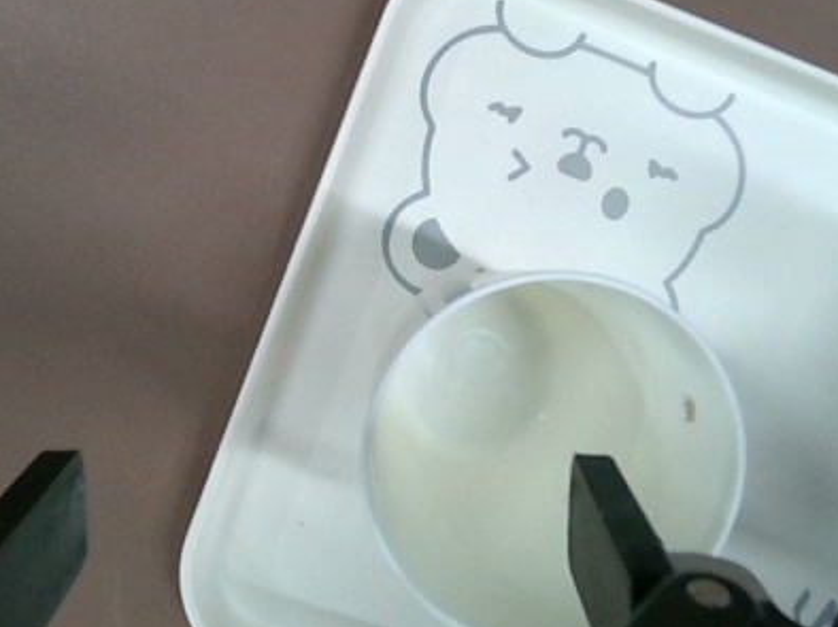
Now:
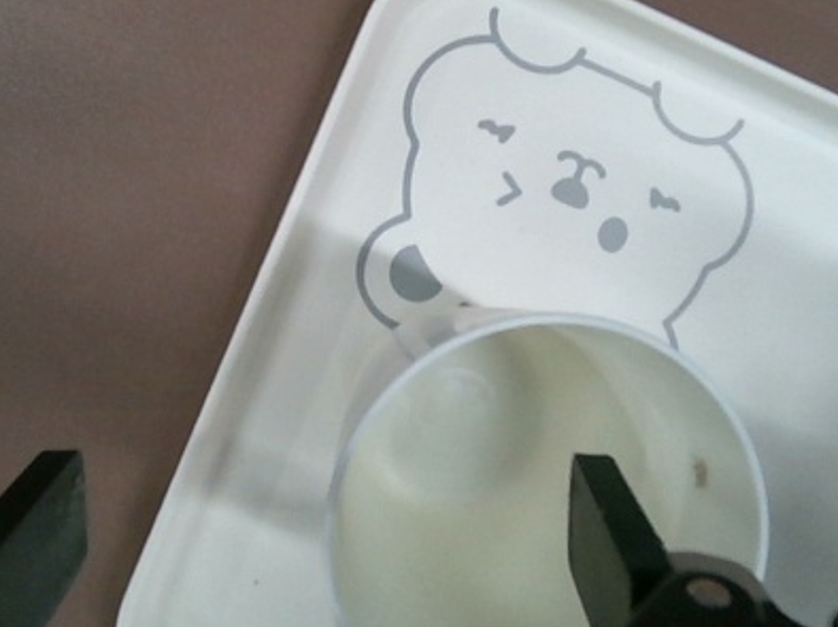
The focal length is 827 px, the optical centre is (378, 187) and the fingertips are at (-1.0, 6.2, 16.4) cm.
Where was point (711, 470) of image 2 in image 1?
[699, 409]
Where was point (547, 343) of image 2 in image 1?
[555, 301]
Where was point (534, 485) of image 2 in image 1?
[548, 431]
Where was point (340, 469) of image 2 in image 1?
[371, 421]
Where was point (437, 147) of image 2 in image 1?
[452, 129]
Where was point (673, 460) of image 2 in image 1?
[667, 400]
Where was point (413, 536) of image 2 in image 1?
[441, 478]
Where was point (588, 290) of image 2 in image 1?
[593, 254]
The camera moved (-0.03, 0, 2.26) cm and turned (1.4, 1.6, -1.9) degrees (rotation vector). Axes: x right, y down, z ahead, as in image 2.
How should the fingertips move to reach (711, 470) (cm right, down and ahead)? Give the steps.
In image 1: (699, 409)
Lens distortion: small
Corrected for the turn = (699, 409) rotated by (-1.4, -1.6, 1.9) degrees = (667, 439)
Disparity in x = 667 - 711 = -44 px
Pixels from centre = 667 - 378 = 289 px
Depth = (focal length * move right - pixels from centre * move ahead) / disparity = (827 * (-0.03) - 289 * 2.26) / (-44) = (-24.81 - 653.14) / (-44) = -677.95 / (-44) = 15.4 cm
Right of the camera = (x - centre x) * depth / focal length = (711 - 378) * 15.4 / 827 = 6.2 cm
Down from the camera = (y - centre y) * depth / focal length = (470 - 187) * 15.4 / 827 = 5.3 cm
From the fingertips = (right, down, depth) - fingertips = (6.2, 5.3, 15.4) - (-1.0, 6.2, 16.4) = (7.2, -0.9, -1.0) cm
If I closed now, would that point be between the fingertips? no
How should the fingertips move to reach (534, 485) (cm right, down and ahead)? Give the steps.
In image 1: (548, 431)
Lens distortion: small
Corrected for the turn = (548, 431) rotated by (-1.4, -1.6, 1.9) degrees = (517, 457)
Disparity in y = 457 - 485 = -28 px
Pixels from centre = 457 - 187 = 270 px
Depth = (focal length * move down - pixels from centre * move ahead) / disparity = (827 * 0 - 270 * 2.26) / (-28) = (0 - 610.2) / (-28) = -610.2 / (-28) = 21.8 cm
Right of the camera = (x - centre x) * depth / focal length = (534 - 378) * 21.8 / 827 = 4.1 cm
Down from the camera = (y - centre y) * depth / focal length = (485 - 187) * 21.8 / 827 = 7.9 cm
From the fingertips = (right, down, depth) - fingertips = (4.1, 7.9, 21.8) - (-1.0, 6.2, 16.4) = (5.1, 1.7, 5.4) cm
If I closed now, would that point be between the fingertips? no
